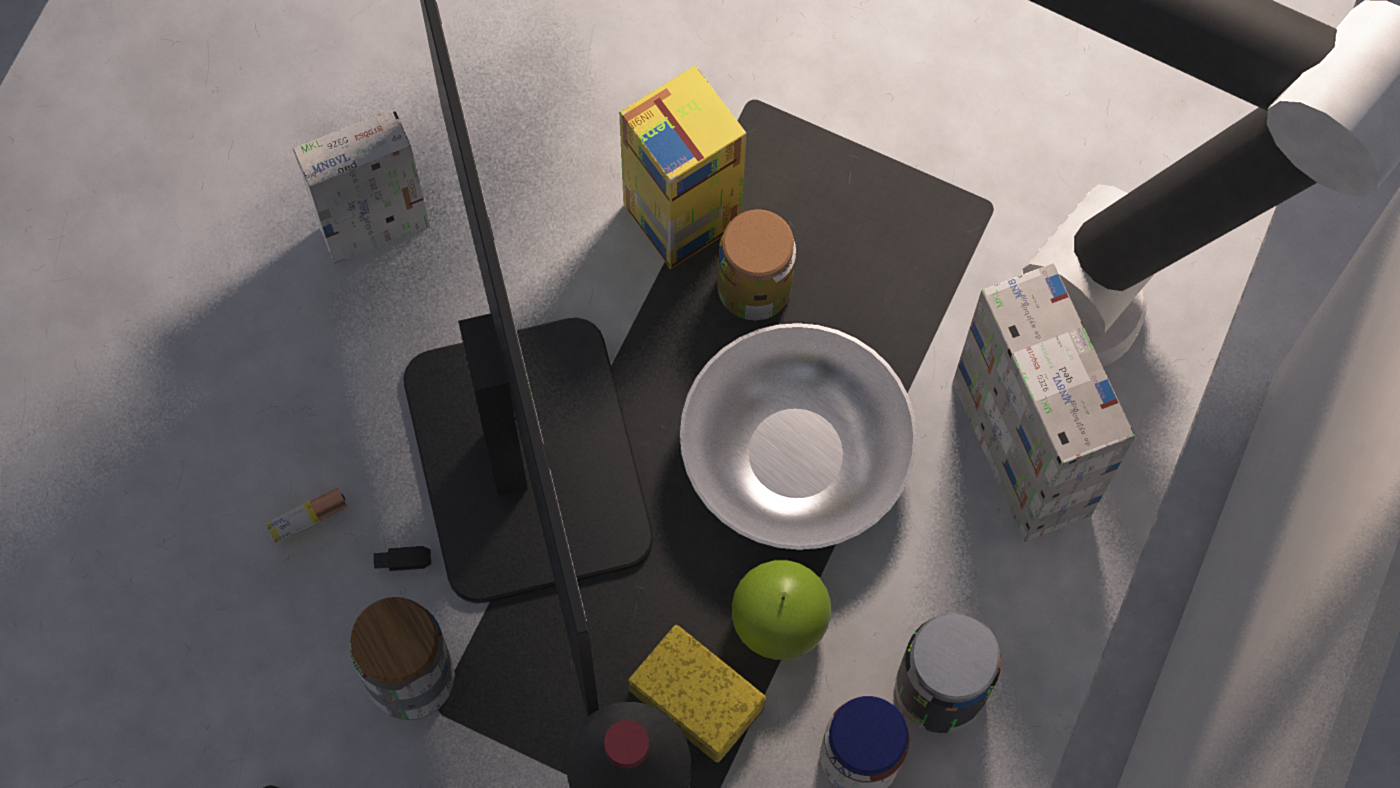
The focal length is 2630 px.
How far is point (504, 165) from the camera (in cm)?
224.8
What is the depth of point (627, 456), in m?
2.156
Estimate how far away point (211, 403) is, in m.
2.178
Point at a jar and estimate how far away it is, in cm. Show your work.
Location: (864, 744)
Edge pixels: (822, 742), (908, 742)
Apparent span = 908 - 822 = 86 px
Physical span ≈ 6.5 cm
Depth = focal length × physical span / apparent span = 2630 × 6.5 / 86 = 198.8 cm
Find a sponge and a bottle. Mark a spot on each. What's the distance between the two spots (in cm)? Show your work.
Sponge: pixel (697, 693), depth ≈ 206.3 cm
Bottle: pixel (628, 750), depth ≈ 177.6 cm
Offset in the image plane ≈ 4.7 cm
Depth offset = 206.3 - 177.6 = 28.7 cm
Total distance = √(offset in the image plane² + depth offset²) = √(4.7² + 28.7²) = 29.1 cm
